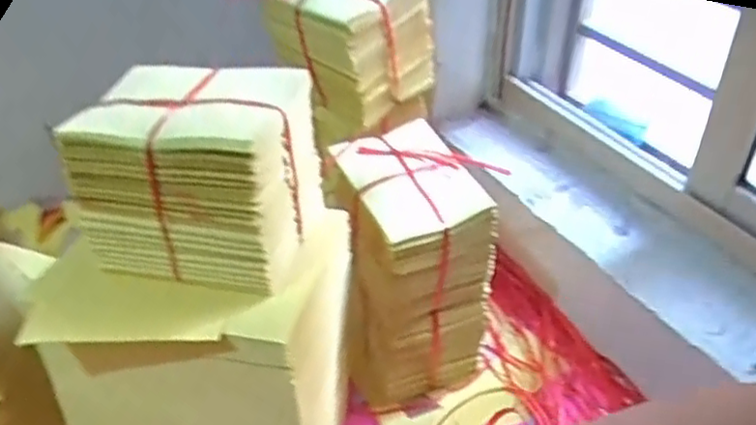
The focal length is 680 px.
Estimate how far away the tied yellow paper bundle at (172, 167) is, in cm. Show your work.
Edges: (66, 179), (320, 179)
Physical size: about 20.9 cm
Apparent size = 320 - 66 = 254 px
Distance = focal length * physical size / apparent size = 680 * 20.9 / 254 = 56.0 cm
